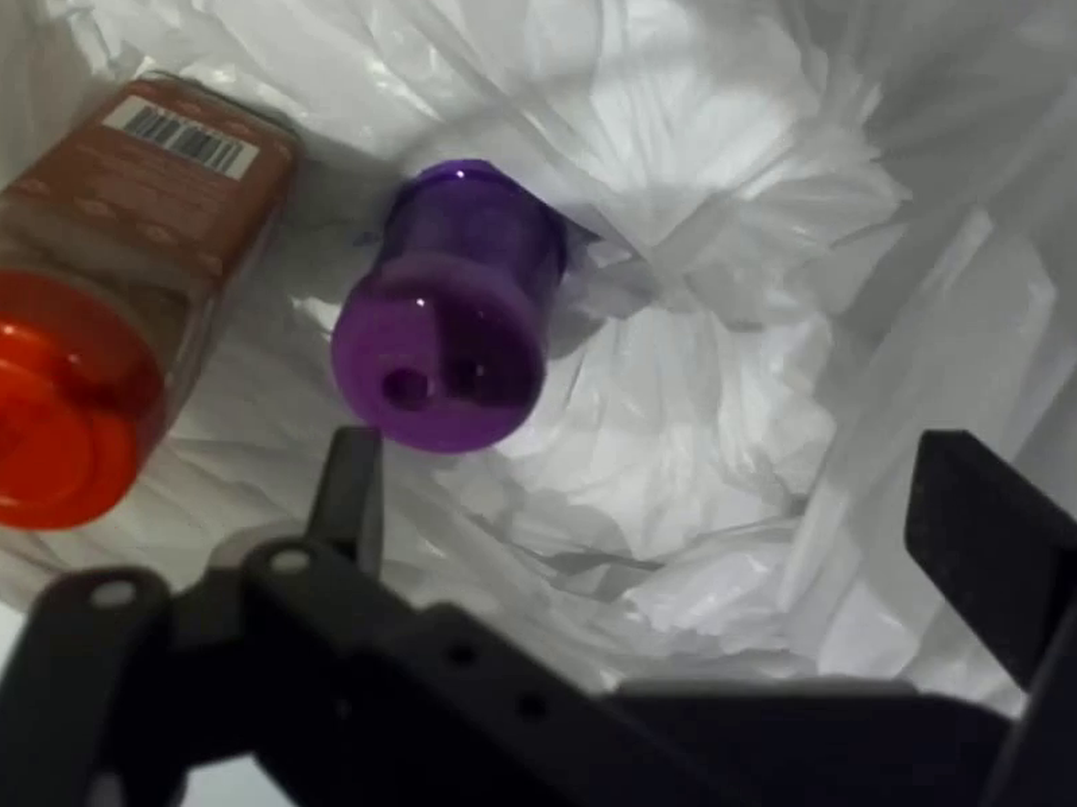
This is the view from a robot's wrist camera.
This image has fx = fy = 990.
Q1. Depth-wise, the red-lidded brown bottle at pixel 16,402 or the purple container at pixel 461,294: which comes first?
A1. The red-lidded brown bottle is closest.

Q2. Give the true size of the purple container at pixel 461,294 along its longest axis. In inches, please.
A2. I'd say 2.6 in.

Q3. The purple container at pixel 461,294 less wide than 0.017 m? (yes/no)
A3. No.

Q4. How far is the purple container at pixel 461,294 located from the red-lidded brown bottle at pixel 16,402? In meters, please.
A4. That's roughly 0.081 m.

